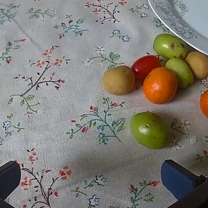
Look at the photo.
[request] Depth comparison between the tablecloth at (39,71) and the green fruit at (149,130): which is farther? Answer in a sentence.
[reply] Comparing how far the tablecloth at (39,71) and the green fruit at (149,130) are from the camera, the farther is the tablecloth.
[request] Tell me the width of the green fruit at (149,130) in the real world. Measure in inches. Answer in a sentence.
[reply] To grasp the green fruit at (149,130), the gripper must open about 1.3 in.
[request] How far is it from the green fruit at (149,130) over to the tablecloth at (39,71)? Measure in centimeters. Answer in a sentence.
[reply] The tablecloth at (39,71) lies at a distance from the green fruit at (149,130) of about 13.2 cm.
